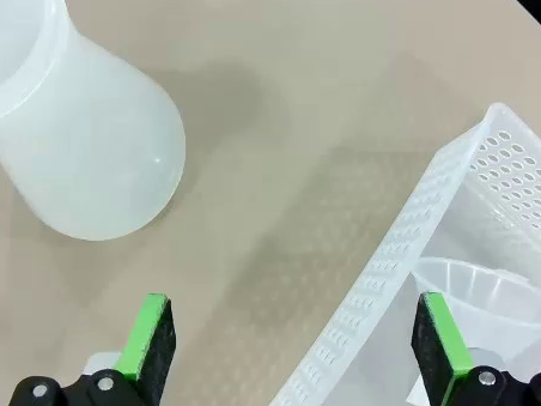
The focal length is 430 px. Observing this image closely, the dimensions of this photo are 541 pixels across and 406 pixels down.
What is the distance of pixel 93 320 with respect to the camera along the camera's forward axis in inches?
9.67

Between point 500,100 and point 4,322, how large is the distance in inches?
15.36

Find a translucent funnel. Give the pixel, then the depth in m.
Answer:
(491, 307), 0.284 m

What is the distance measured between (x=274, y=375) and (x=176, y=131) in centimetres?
16.0

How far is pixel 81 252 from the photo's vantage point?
0.25 metres

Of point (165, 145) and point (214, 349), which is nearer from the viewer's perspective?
point (165, 145)

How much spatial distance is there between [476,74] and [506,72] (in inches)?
1.30

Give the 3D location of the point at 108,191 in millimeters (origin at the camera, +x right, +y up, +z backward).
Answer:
(-75, 5, -192)

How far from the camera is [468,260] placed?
0.932ft

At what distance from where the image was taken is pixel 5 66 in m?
0.09

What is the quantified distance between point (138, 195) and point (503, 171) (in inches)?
8.88

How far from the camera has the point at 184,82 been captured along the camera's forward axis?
26.7cm

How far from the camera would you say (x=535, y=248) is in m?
0.29

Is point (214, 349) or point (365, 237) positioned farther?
point (365, 237)

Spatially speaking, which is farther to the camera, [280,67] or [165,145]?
[280,67]

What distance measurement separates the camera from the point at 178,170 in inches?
9.87

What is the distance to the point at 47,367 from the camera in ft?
0.78

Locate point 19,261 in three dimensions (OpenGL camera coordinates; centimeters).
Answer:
(-15.8, -3.8, -24.2)
